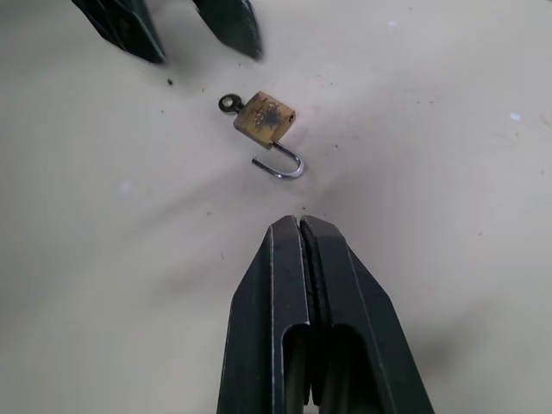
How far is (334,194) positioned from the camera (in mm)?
153

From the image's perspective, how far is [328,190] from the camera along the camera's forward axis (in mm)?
155

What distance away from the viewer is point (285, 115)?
17.0 cm

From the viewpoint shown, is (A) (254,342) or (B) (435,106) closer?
(A) (254,342)

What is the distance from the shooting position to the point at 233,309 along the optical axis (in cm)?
6.5

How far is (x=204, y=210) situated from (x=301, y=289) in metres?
0.098

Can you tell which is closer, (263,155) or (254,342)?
(254,342)

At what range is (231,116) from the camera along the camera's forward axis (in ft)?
0.575

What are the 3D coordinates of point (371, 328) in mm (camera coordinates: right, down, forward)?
(18, 22, 60)

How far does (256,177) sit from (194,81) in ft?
0.229

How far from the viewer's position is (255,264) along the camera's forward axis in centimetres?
7.4

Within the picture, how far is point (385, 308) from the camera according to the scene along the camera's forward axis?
64 mm

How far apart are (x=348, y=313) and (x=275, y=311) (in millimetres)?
13

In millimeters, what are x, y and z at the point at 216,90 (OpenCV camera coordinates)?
(-30, -63, 182)

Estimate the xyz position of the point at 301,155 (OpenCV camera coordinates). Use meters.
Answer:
(0.014, -0.024, 0.163)

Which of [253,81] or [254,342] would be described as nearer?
[254,342]

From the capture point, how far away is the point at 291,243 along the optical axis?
77 millimetres

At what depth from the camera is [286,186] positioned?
0.157 metres

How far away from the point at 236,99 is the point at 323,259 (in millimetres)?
130

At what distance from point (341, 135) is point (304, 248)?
10.2cm

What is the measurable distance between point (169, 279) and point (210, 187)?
4.5cm
